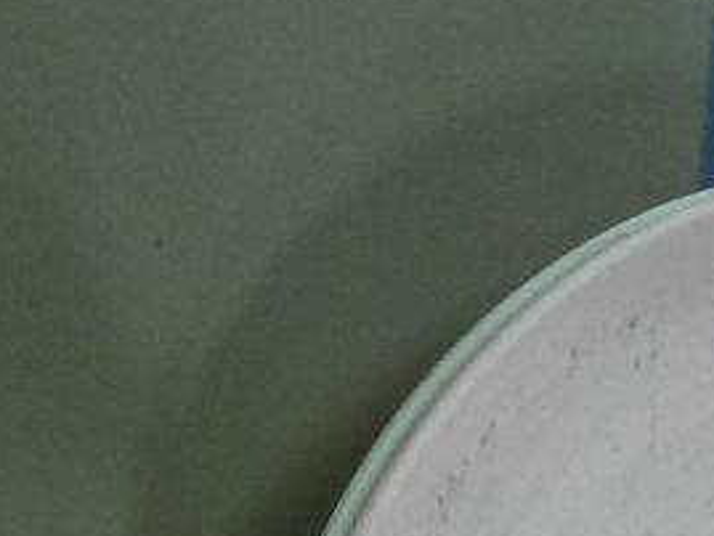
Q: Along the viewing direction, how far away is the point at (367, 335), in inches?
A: 9.0 inches, roughly.
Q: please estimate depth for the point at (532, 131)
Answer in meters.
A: It's roughly 0.238 meters from the lens.
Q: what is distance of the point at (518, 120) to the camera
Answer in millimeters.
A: It's roughly 237 millimeters from the lens.
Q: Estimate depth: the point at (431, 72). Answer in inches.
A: Roughly 9.1 inches from the viewpoint.
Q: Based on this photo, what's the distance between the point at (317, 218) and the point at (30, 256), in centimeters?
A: Looks like 4.9 centimeters.
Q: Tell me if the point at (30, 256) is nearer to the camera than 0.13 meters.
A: no
